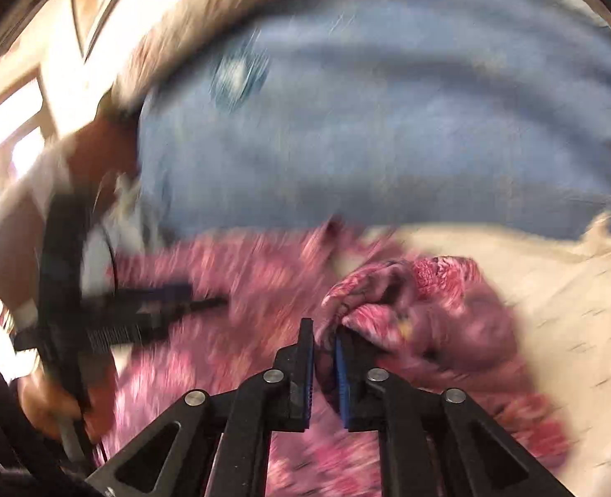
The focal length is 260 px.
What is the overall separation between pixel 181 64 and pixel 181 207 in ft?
1.199

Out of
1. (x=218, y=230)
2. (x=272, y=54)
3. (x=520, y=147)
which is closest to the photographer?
(x=520, y=147)

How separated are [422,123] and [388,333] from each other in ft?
0.889

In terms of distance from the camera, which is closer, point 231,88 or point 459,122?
point 459,122

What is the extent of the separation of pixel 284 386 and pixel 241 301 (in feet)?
0.737

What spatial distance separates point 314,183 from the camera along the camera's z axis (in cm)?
37.1

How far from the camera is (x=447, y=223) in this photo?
0.932 ft

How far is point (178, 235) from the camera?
627 millimetres

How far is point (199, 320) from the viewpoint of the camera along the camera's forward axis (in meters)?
0.282

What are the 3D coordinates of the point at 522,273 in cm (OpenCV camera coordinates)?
(21.0, 2.2, 17.9)

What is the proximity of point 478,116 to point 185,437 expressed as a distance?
0.358 meters

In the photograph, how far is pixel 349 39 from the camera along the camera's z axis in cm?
24.8

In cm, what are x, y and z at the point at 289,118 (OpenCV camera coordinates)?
(-2.8, -20.5, 36.3)

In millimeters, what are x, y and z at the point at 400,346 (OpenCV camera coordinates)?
(44, 46, 108)

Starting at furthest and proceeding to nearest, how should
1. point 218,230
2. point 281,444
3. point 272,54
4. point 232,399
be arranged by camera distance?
point 218,230 > point 272,54 > point 281,444 > point 232,399

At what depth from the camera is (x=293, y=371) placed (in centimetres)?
8.1

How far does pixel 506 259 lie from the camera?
201 millimetres

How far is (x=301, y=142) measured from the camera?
0.364m

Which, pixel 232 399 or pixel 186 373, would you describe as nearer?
pixel 232 399

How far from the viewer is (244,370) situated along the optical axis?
0.700 feet

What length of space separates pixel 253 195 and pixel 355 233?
0.699ft

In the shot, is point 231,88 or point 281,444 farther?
point 231,88

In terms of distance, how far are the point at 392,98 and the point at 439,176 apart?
0.389 ft
